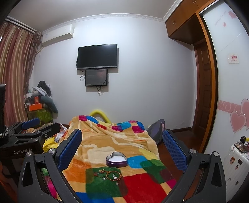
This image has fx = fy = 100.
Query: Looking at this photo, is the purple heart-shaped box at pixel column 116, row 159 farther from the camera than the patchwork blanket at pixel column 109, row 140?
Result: no
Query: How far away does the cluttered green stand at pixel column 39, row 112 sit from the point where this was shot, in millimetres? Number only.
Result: 1232
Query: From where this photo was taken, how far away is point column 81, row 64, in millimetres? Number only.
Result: 1489
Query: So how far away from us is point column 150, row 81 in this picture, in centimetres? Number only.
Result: 164.2
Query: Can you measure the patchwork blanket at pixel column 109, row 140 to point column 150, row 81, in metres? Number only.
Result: 1.360
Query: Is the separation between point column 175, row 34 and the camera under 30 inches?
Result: no
